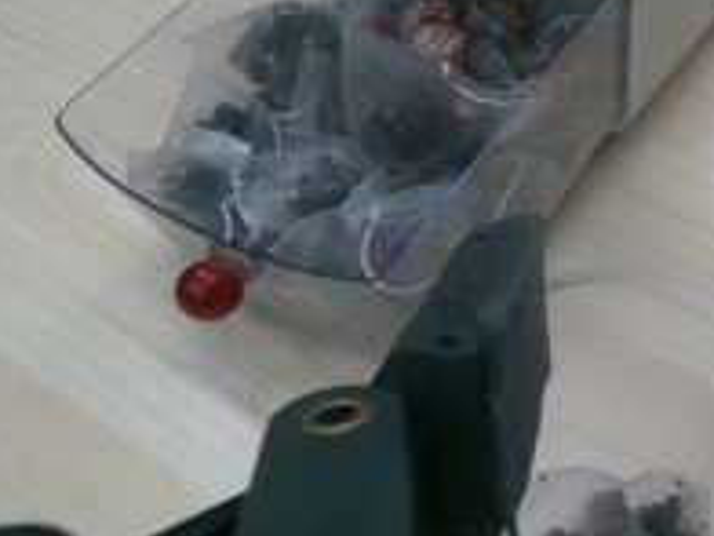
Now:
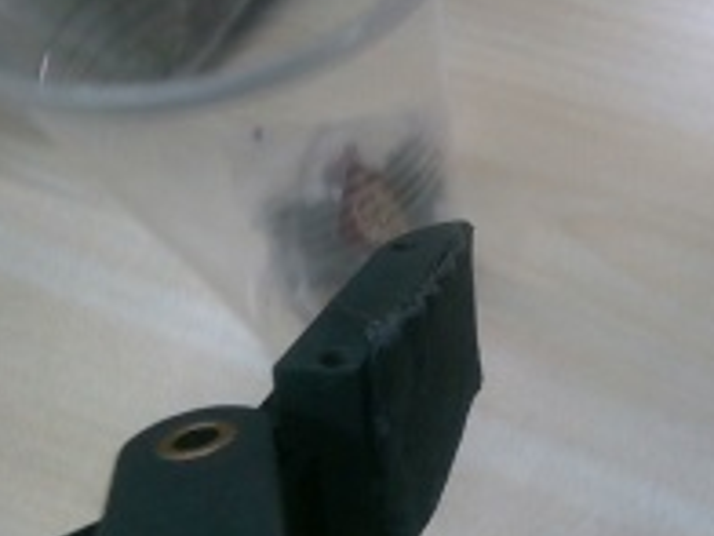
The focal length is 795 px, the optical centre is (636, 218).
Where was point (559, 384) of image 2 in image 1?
out of view
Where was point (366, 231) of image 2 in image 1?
out of view
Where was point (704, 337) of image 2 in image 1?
out of view
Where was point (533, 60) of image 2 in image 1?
out of view
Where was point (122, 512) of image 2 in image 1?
on the gripper
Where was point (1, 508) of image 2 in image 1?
out of view
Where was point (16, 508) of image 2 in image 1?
out of view
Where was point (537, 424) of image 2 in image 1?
out of view
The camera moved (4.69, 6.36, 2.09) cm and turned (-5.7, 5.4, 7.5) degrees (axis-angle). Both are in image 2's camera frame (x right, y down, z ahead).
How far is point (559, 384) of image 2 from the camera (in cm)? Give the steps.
Same point in image 1: out of view, so can't triangulate
Depth by eye ≈ 17.4 cm
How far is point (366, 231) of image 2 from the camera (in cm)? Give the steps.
Same point in image 1: out of view, so can't triangulate
Depth by eye ≈ 15.6 cm
